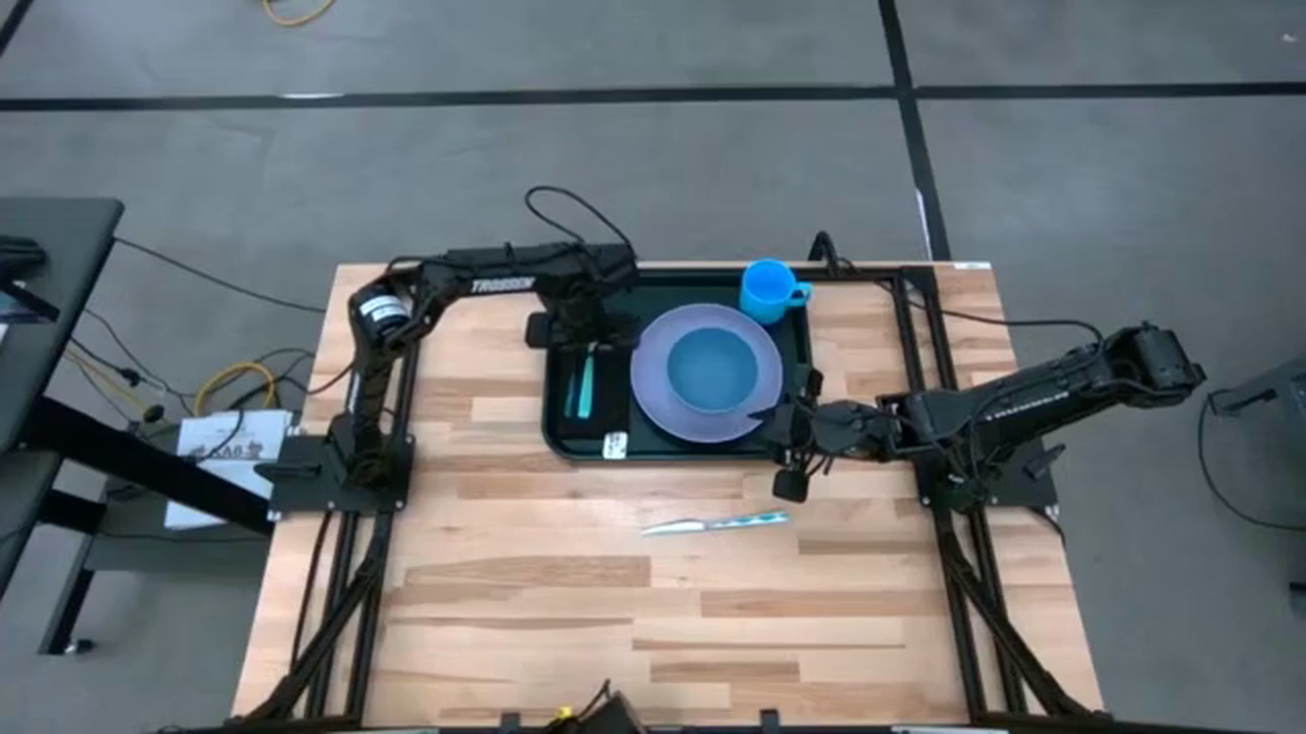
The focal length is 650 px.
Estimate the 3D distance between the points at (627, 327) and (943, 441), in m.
0.490
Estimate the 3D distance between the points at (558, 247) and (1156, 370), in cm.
71.7
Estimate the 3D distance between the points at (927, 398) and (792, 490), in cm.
20.4
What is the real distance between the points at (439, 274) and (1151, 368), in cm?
79.7
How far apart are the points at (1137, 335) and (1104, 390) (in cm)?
8.3
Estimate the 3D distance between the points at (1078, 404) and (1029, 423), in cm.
6.7
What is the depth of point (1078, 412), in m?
0.779
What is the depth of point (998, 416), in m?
0.749
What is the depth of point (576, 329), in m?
1.002
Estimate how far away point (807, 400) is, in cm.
89.4
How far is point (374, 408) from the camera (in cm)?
86.0
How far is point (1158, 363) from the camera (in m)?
0.697
